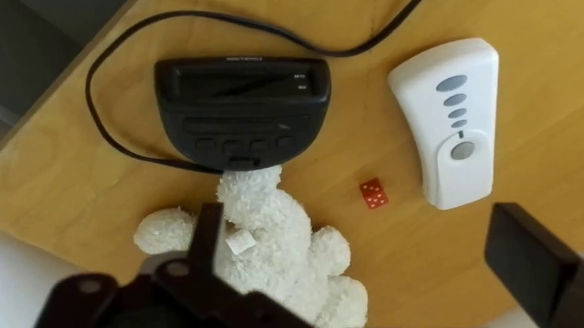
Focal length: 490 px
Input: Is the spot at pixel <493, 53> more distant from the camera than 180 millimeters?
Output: Yes.
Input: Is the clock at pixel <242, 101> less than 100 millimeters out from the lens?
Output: No.
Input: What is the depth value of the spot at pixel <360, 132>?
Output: I'd estimate 345 millimeters.
